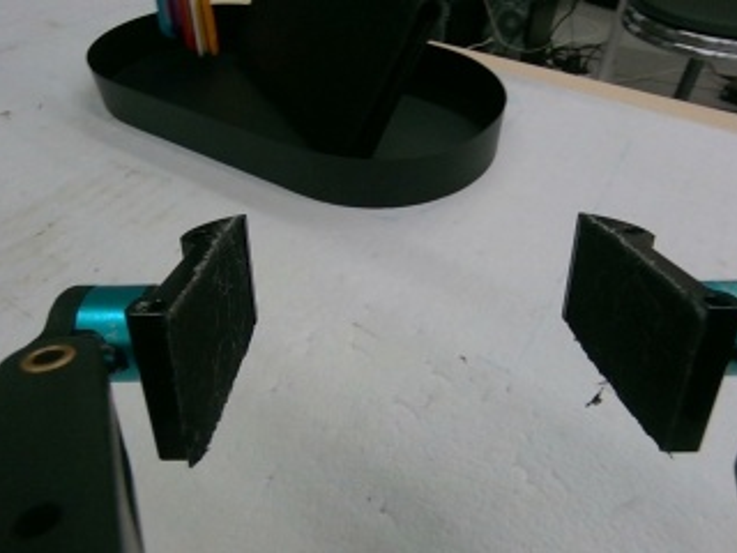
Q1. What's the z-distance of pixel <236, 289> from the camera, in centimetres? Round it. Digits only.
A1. 11

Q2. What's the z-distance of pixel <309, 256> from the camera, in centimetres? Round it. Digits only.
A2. 24

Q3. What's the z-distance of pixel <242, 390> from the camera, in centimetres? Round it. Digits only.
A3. 19

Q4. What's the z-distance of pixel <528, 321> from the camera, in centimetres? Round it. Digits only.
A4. 21

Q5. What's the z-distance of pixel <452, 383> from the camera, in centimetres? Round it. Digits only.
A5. 19

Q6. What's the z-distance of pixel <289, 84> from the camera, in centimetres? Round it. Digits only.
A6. 33

